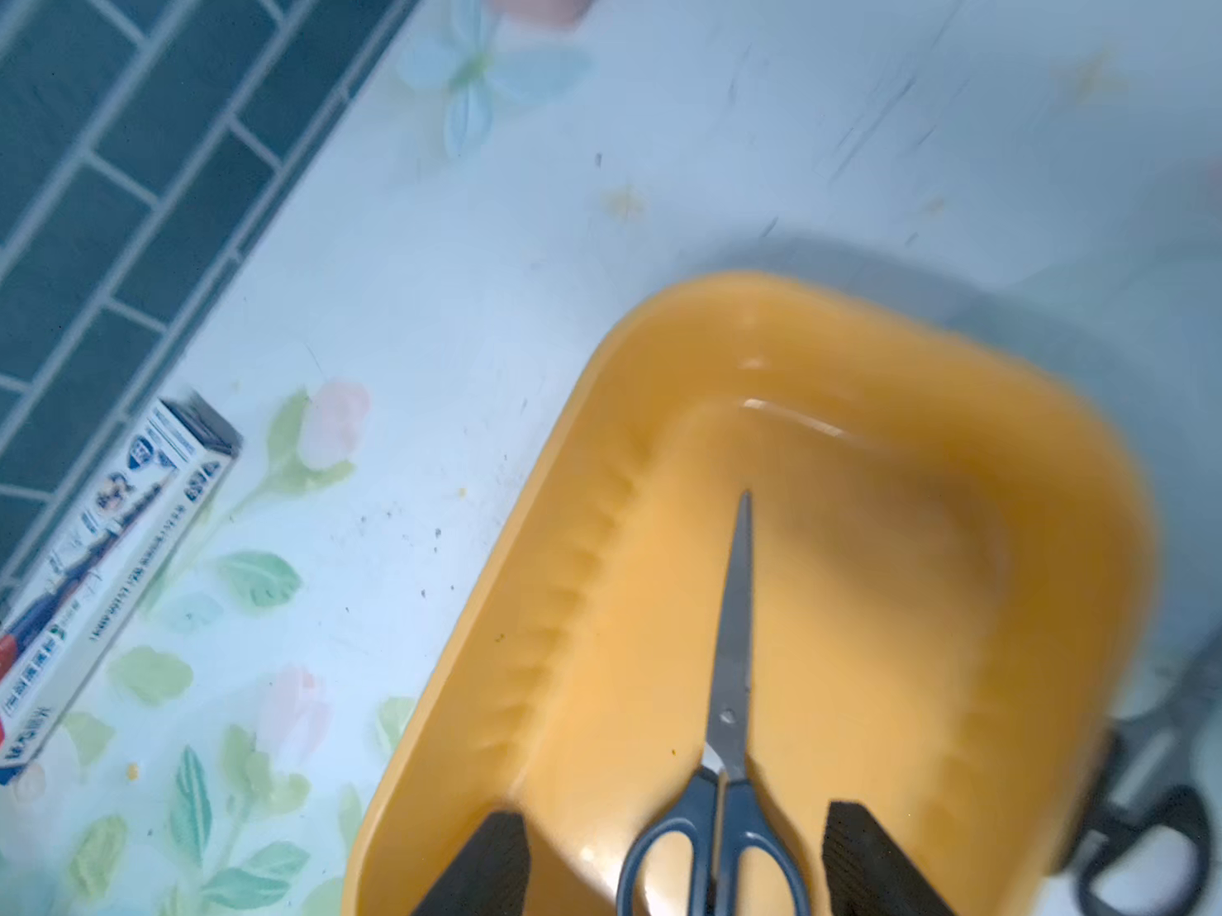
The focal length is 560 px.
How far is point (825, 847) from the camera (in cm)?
9.5
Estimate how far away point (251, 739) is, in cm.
25.6
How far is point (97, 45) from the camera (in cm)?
27.3
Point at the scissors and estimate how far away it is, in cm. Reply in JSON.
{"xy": [1167, 802], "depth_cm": 17.7}
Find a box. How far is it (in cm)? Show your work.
Pixel: (149, 489)
Edges: (45, 553), (130, 610)
Span in pixels = sqrt((130 - 45)^2 + (610 - 553)^2) = 102 px
Real span ≈ 5.2 cm
Distance from the camera = focal length * real span / span in pixels = 560 * 5.2 / 102 = 28.5 cm
